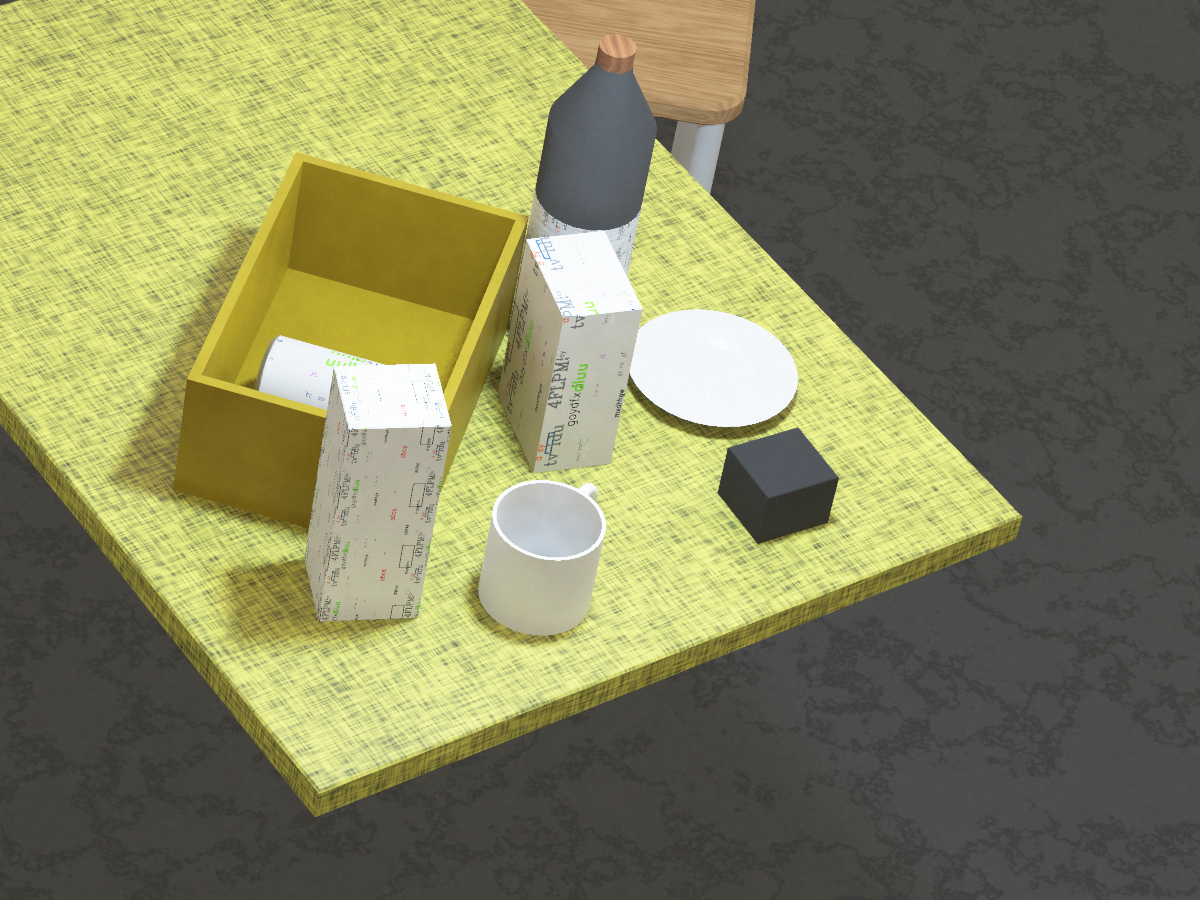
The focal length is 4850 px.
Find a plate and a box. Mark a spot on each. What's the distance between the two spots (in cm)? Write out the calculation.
Plate: pixel (713, 368), depth ≈ 405.3 cm
Box: pixel (777, 485), depth ≈ 388.8 cm
Offset across the image ≈ 10.8 cm
Depth offset = 405.3 − 388.8 = 16.5 cm
Straight-line distance = √(offset across the image² + depth offset²) = √(10.8² + 16.5²) = 19.7 cm
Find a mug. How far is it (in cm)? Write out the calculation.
Pixel: (542, 556)
Opposite edges: (527, 633), (556, 482)
Apparent size = √((556 − 527)² + (633 − 482)²) = 154 px
Physical size ≈ 12.1 cm
Distance from the camera = focal length × physical size ÷ apparent size = 4850 × 12.1 ÷ 154 = 381.1 cm
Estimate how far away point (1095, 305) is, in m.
5.595
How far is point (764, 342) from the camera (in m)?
4.072
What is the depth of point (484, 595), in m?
3.805
